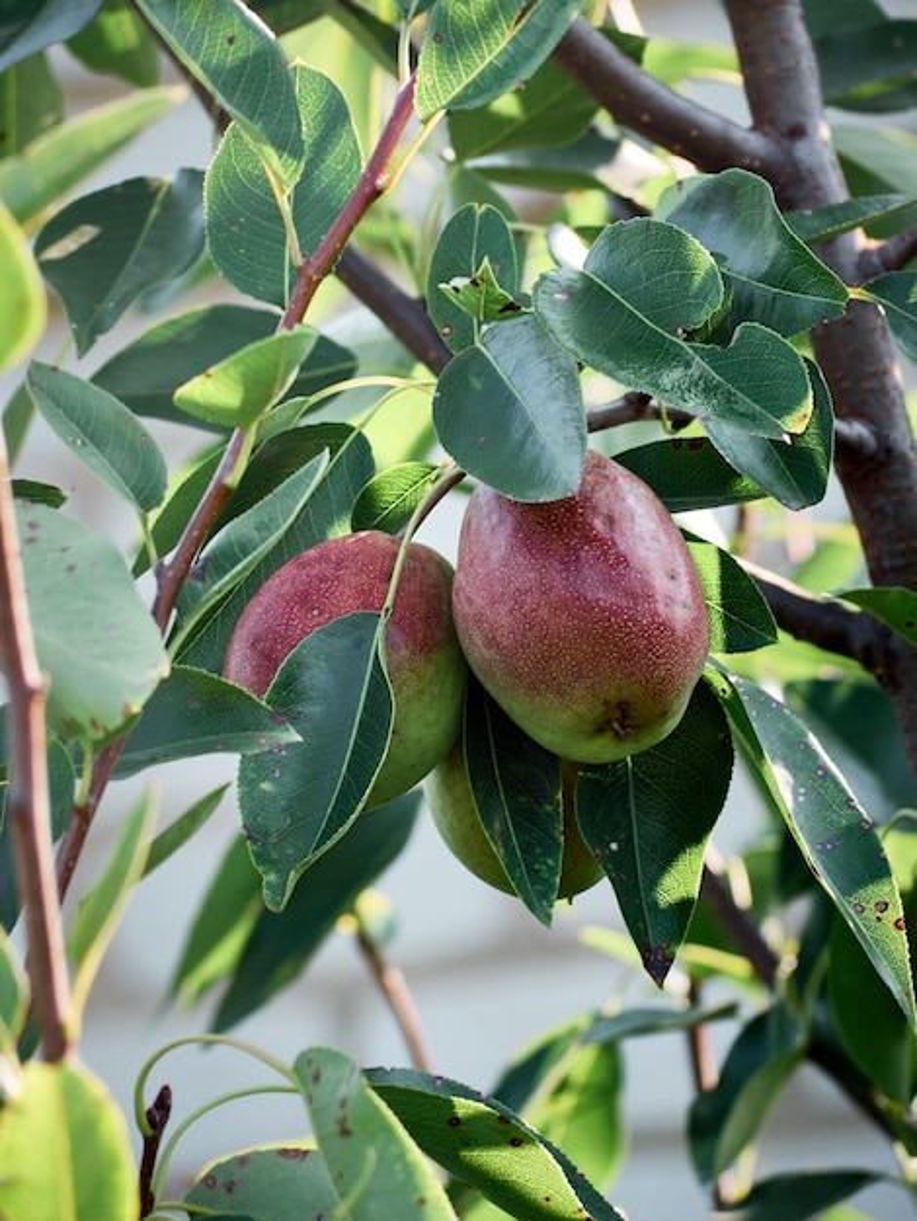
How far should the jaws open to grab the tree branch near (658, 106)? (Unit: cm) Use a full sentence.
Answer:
A grasp on the tree branch near (658, 106) requires a jaw opening of about 1.6 centimetres.
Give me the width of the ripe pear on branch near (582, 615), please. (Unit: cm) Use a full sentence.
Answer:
A grasp on the ripe pear on branch near (582, 615) requires a jaw opening of about 6.3 centimetres.
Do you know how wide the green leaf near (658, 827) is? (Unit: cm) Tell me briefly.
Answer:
Width-wise, the green leaf near (658, 827) comes in at 3.5 centimetres.
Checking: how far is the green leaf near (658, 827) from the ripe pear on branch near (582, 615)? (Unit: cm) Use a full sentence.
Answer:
The distance separating the green leaf near (658, 827) and the ripe pear on branch near (582, 615) is roughly 7.5 centimetres.
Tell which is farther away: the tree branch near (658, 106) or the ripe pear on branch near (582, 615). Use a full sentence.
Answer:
Measured from the camera, the farther of the tree branch near (658, 106) and the ripe pear on branch near (582, 615) is the tree branch.
